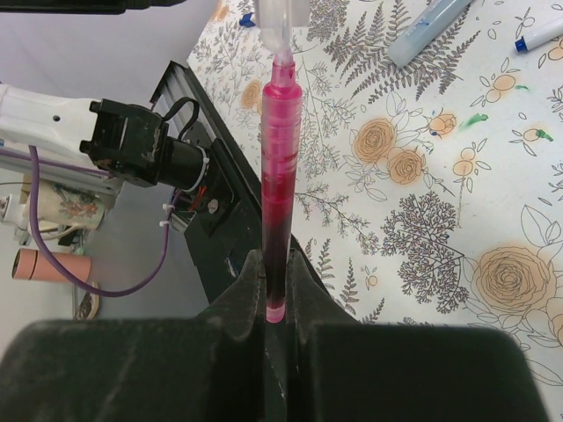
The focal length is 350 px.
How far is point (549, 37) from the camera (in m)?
0.209
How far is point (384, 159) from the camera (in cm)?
27.8
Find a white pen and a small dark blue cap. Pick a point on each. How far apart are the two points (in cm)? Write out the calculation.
White pen: pixel (407, 53), depth ≈ 27.3 cm
Small dark blue cap: pixel (521, 44), depth ≈ 21.7 cm
Difference across the image ≈ 5.5 cm
Depth difference = 27.3 - 21.7 = 5.6 cm
Distance = √(difference across the image² + depth difference²) = √(5.5² + 5.6²) = 7.8 cm
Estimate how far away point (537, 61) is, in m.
0.215
